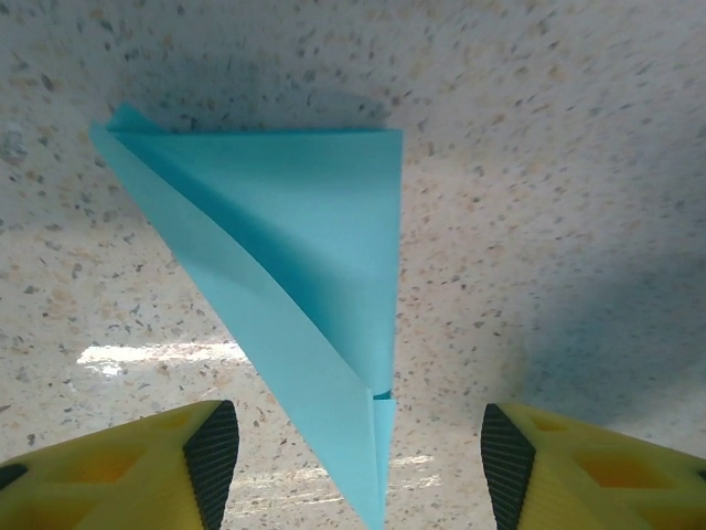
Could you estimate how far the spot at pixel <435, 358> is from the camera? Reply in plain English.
Approximately 18.2 cm.
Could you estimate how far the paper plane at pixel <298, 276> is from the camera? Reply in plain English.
Approximately 14.3 cm.
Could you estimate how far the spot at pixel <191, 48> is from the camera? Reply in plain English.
Approximately 11.8 cm.
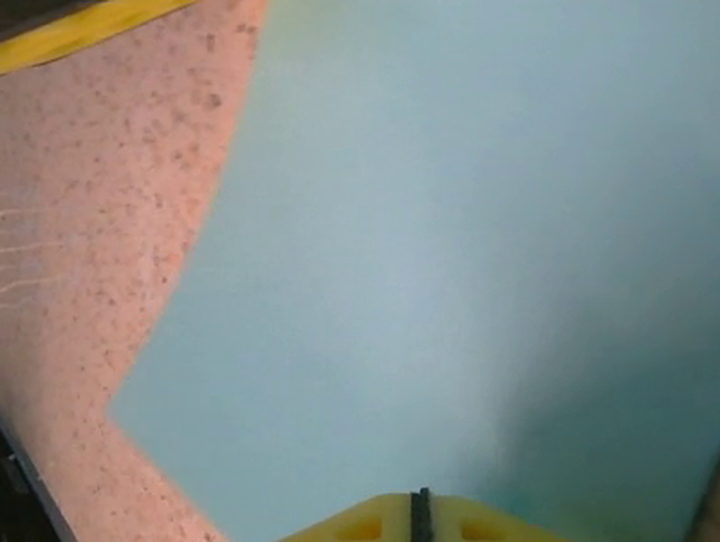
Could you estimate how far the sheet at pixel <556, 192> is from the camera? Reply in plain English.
Approximately 8.4 cm.
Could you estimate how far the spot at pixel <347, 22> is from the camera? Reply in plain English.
Approximately 11.1 cm.
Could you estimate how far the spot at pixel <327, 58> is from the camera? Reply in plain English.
Approximately 11.7 cm.
